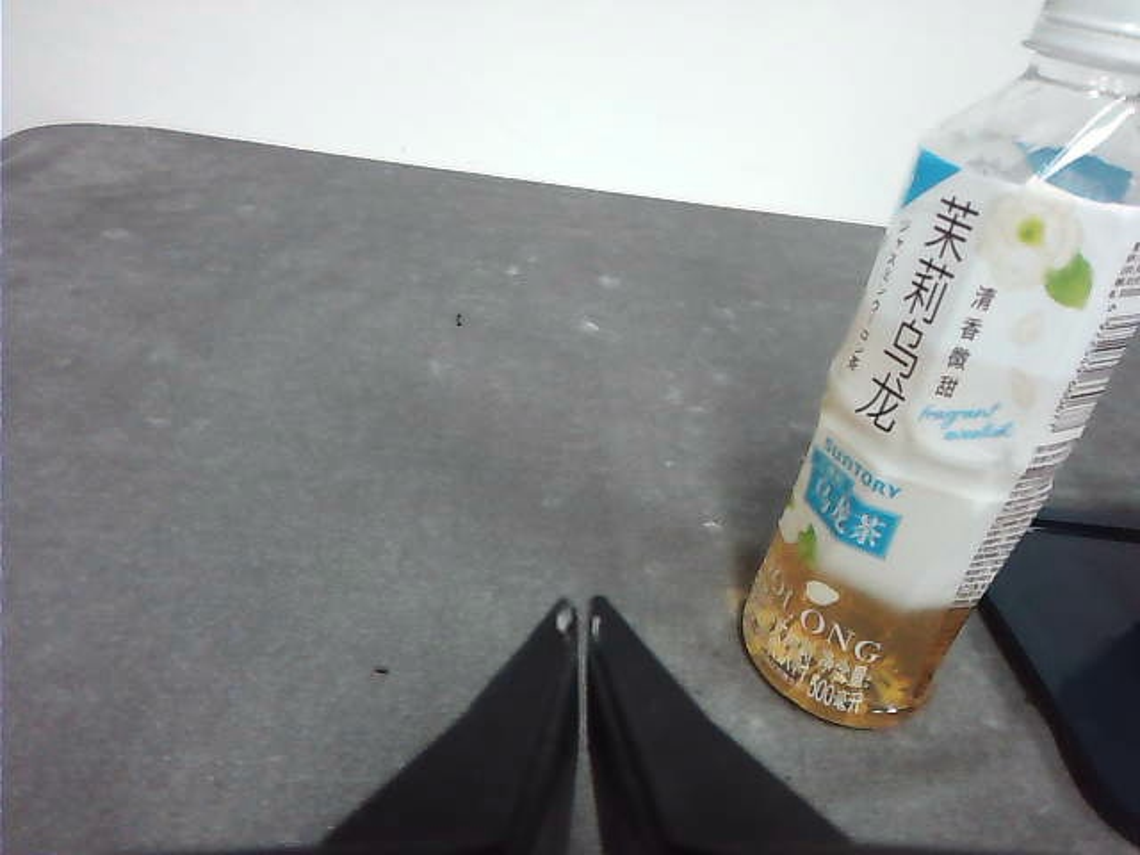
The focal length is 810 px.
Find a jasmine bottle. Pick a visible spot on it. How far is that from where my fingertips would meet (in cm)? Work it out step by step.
Where the fingertips would meet: pixel (589, 622), depth ≈ 12.3 cm
Jasmine bottle: pixel (944, 394), depth ≈ 19.1 cm
Forward = object depth − fingertip depth = 19.1 − 12.3 = 6.8 cm
Right of the fingertips ≈ 8.4 cm
Down from the fingertips ≈ -3.8 cm
Straight-line distance = √(forward² + right² + down²) = √(6.8² + 8.4² + (-3.8)²) = 11.5 cm
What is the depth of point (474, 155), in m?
0.696
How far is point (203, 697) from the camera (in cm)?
23.7
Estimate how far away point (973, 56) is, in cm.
65.8
